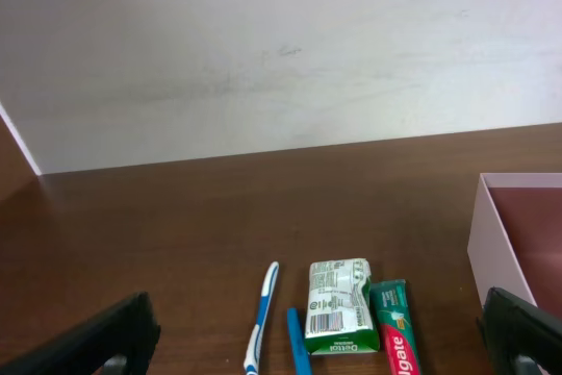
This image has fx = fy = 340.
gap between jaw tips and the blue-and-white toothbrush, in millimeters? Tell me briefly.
Something like 194 mm.
